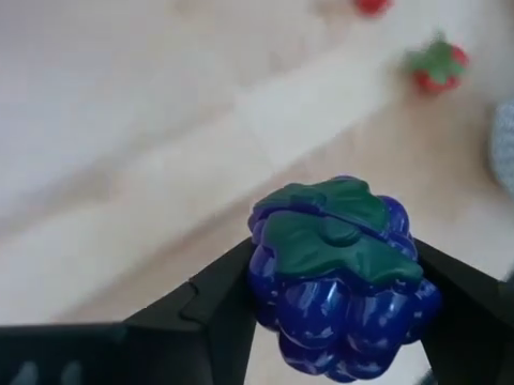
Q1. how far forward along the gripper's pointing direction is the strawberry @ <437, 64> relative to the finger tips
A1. It's 0.153 m.

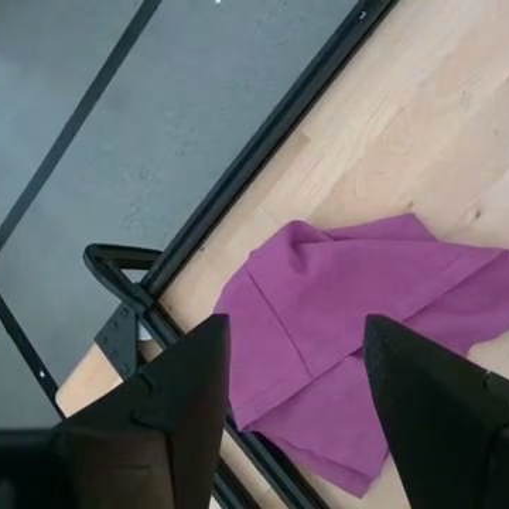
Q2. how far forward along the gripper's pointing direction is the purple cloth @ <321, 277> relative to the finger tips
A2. It's 0.239 m.

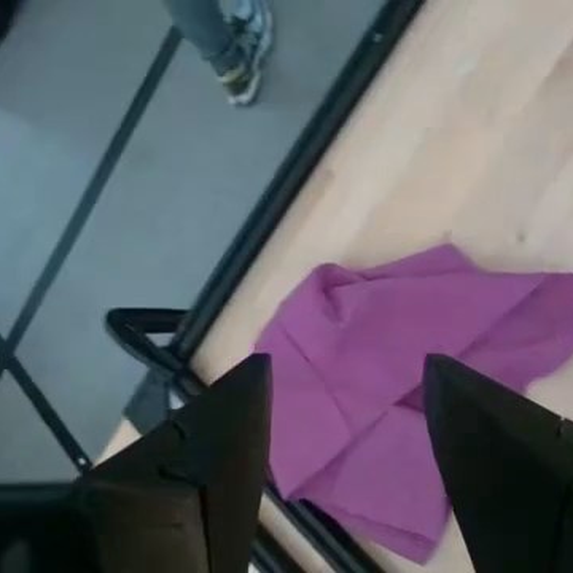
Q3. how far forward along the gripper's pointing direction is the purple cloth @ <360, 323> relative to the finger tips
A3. It's 0.246 m.

